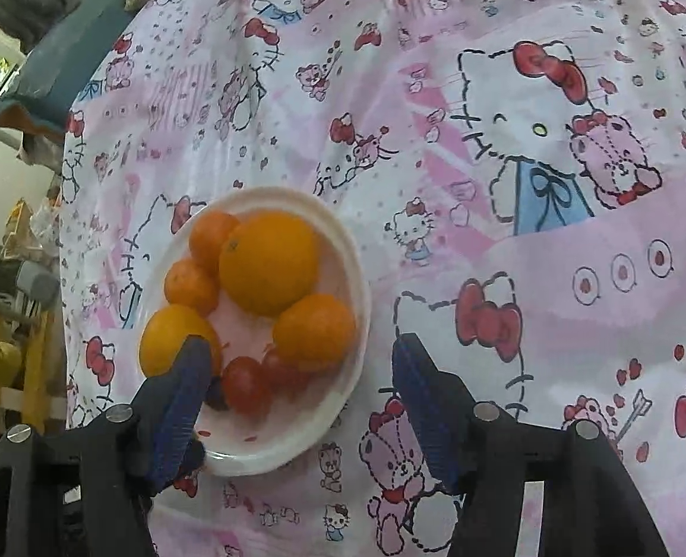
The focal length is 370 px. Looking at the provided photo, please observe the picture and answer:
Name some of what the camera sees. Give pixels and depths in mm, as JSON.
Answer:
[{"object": "red tomatoes", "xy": [246, 385], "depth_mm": 205}, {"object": "blue cushion", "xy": [66, 50], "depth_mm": 364}, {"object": "pink patterned cloth", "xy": [553, 151], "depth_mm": 167}]

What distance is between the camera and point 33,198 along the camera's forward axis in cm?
179.1

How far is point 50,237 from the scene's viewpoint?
148.1 centimetres

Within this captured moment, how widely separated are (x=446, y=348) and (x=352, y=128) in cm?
16.4

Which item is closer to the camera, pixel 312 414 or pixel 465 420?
pixel 465 420

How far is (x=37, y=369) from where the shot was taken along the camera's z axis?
104.7cm

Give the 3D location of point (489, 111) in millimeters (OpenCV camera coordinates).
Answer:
(90, -96, 190)

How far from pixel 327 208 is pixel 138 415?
0.168 metres

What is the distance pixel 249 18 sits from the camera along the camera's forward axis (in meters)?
0.304

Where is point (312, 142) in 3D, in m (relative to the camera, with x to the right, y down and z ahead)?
(-0.022, -0.103, 0.263)

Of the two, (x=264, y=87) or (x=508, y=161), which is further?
(x=264, y=87)

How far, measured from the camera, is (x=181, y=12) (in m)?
0.406

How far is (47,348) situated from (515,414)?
1583 mm

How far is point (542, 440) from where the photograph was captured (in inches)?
2.91

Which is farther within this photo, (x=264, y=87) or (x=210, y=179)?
(x=210, y=179)

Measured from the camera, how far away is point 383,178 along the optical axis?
223 mm

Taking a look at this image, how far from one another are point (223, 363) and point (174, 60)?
400mm

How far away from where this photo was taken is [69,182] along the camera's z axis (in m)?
0.382
